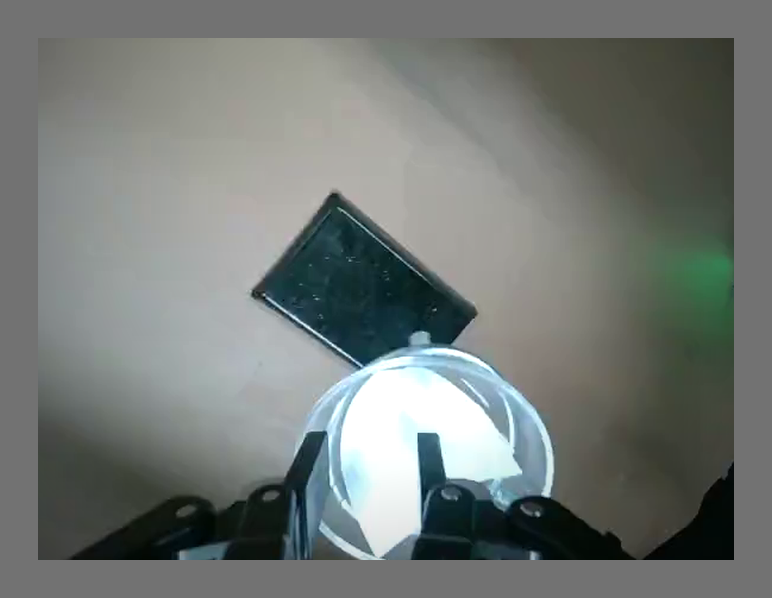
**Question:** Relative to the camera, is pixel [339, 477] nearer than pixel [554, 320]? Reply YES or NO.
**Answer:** YES

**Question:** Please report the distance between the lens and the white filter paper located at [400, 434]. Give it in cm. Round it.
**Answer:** Its depth is about 18 cm.

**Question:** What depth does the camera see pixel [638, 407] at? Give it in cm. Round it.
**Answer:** About 60 cm.

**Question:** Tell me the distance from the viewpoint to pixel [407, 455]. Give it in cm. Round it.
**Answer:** About 17 cm.

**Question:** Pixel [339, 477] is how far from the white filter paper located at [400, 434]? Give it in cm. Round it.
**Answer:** They're about 3 cm apart.

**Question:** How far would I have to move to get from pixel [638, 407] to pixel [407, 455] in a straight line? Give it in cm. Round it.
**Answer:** About 55 cm, straight-line.

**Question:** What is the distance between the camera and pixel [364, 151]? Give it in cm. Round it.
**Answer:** Pixel [364, 151] sits about 47 cm away.

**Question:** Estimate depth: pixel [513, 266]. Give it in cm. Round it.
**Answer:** Looks like 53 cm.

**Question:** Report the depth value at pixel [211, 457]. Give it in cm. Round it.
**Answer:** I'd estimate 50 cm.

